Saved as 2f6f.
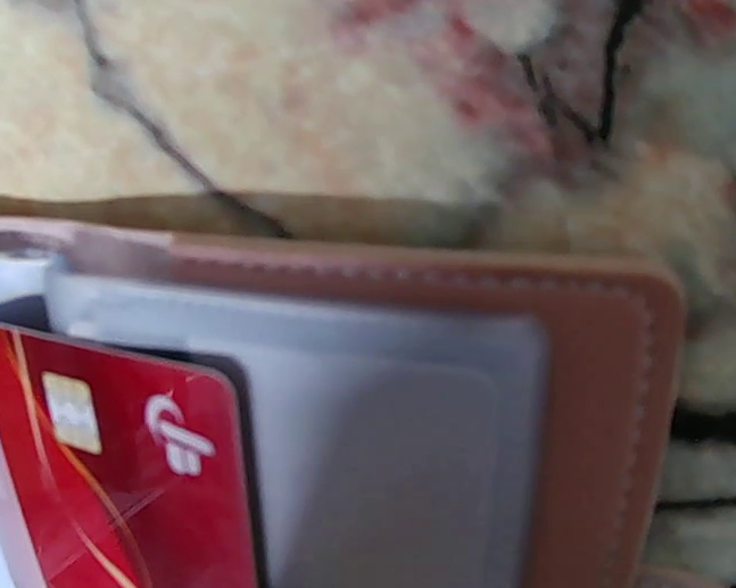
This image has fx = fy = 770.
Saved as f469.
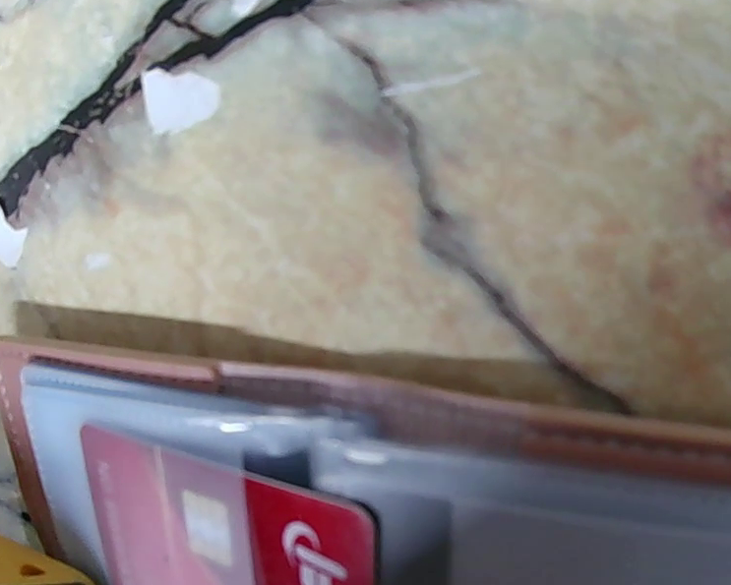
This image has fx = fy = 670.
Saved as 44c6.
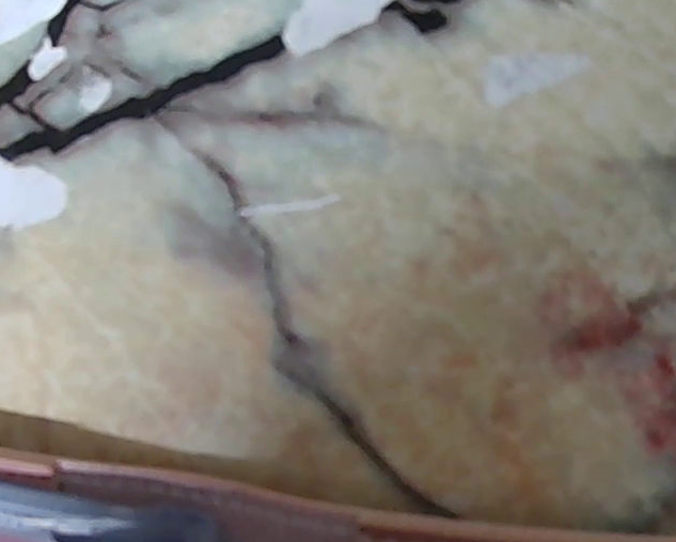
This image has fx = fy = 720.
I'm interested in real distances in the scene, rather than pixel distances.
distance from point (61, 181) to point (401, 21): 5 centimetres
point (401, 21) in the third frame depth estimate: 8 centimetres
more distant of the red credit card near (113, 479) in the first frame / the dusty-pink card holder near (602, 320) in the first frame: The red credit card
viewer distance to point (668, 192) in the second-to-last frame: 7 centimetres
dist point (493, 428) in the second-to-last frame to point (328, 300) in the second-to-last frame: 3 centimetres
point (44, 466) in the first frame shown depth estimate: 11 centimetres
